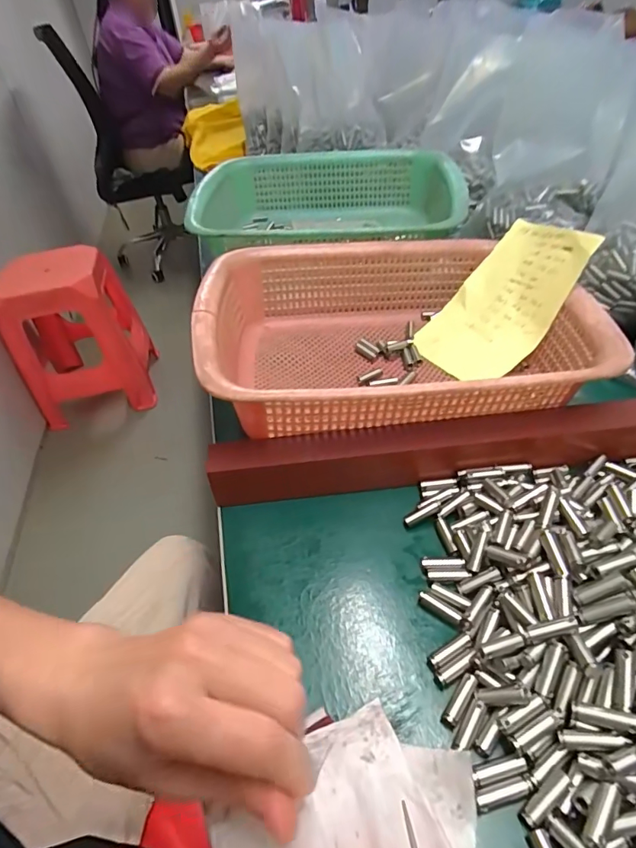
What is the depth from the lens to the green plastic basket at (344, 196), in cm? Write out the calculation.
Edge pixels: (186, 211), (467, 187)
Real size across the line of sight ≈ 33.6 cm
Size in pixels = √((467 − 186)² + (211 − 187)²) = 282 px
Focal length ≈ 460 px
Distance from the camera = focal length × real size ÷ size in pixels = 460 × 33.6 ÷ 282 = 54.8 cm
